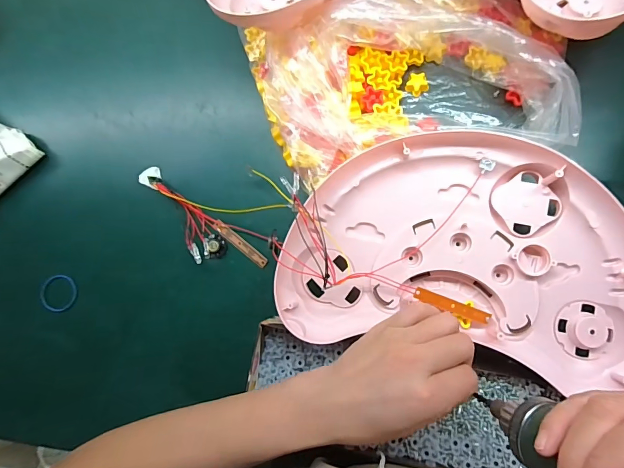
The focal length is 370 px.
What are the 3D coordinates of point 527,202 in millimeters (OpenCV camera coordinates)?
(216, -31, 350)

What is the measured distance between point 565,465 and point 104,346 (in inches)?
19.14

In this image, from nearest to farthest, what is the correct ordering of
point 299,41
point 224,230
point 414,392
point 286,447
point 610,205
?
point 414,392 → point 286,447 → point 610,205 → point 299,41 → point 224,230

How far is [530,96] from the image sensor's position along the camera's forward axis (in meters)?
0.373

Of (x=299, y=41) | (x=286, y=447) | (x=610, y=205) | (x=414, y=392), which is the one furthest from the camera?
(x=299, y=41)

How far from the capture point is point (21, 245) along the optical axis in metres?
0.501

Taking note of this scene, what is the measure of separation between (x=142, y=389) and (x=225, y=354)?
11.0cm

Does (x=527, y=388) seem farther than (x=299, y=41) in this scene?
No

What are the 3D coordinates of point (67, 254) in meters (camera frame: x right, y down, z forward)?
(-0.296, 0.025, 0.485)

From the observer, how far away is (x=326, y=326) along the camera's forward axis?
366 millimetres

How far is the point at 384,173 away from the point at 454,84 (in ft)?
0.498

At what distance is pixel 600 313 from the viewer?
327 millimetres

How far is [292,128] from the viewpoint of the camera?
38.5 centimetres

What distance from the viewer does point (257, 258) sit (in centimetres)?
44.0

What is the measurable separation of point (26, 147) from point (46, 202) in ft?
0.251

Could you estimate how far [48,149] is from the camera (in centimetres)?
51.3

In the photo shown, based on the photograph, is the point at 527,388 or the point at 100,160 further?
the point at 100,160

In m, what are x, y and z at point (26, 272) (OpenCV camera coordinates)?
(-0.357, 0.048, 0.506)

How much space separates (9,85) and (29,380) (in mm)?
383

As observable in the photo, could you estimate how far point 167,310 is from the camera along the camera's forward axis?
1.510ft

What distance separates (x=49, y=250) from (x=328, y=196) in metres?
0.362

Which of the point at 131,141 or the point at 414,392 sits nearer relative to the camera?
the point at 414,392

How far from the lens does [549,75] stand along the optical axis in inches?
13.01
